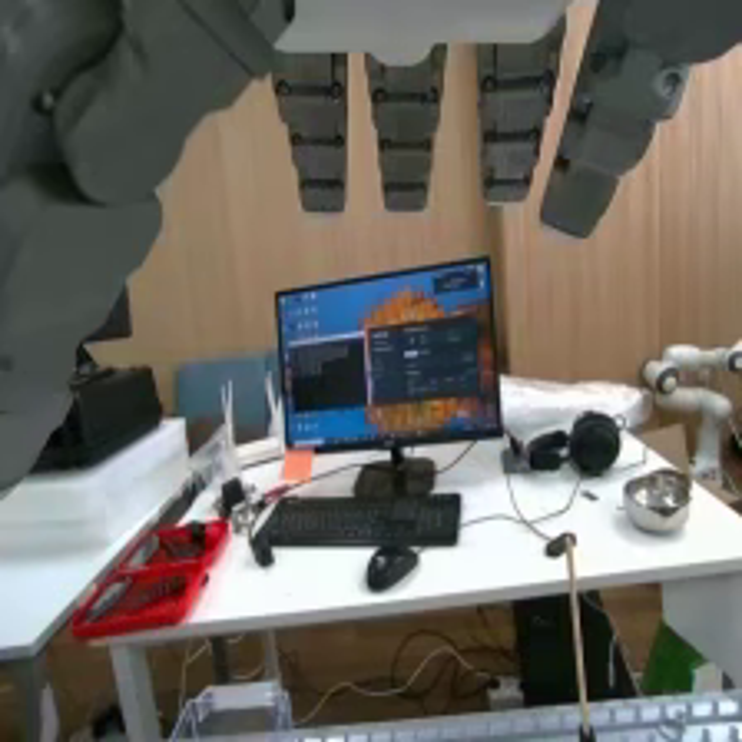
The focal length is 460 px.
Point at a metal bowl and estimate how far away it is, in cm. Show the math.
Position in the image: (657, 501)
Edge pixels: (624, 501), (687, 501)
Size in the image = 687 - 624 = 63 px
Actual size ≈ 10.9 cm
Depth = focal length * actual size / size in the image = 460 * 10.9 / 63 = 79.6 cm
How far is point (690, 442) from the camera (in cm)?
263.7
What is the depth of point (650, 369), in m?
2.444
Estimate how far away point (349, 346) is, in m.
1.153
